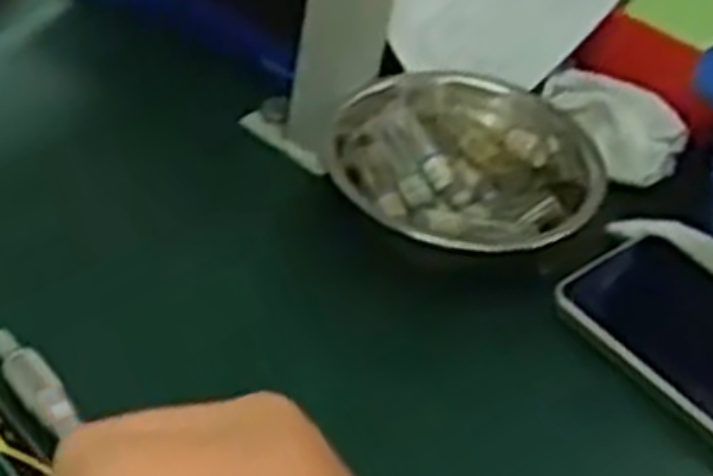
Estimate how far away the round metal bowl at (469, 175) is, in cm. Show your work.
Opposite edges: (334, 132), (604, 201)
True size ≈ 12.9 cm
Size in the image = √((604 − 334)² + (201 − 132)²) = 279 px
Focal length ≈ 1270 px
Depth = focal length × true size ÷ size in the image = 1270 × 12.9 ÷ 279 = 58.7 cm
